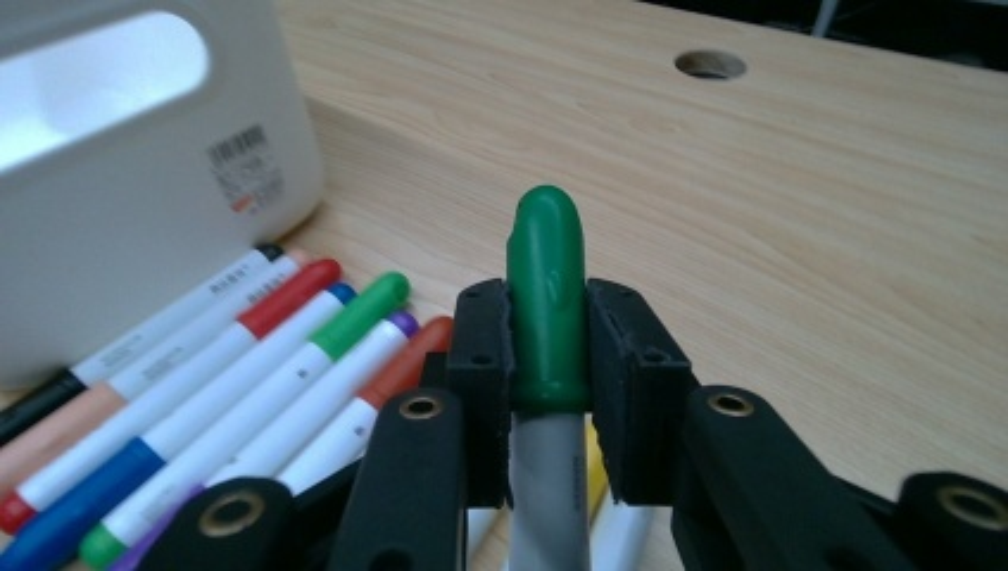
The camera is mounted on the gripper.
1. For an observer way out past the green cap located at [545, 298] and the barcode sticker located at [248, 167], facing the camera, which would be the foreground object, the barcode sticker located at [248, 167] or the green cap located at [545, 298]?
The barcode sticker
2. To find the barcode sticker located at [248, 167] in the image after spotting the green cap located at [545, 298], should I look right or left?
Left
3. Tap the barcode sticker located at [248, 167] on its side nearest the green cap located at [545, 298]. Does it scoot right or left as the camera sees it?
Left
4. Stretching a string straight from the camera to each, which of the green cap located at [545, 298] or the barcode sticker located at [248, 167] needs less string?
The green cap
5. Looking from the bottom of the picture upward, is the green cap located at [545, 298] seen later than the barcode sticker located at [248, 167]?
No
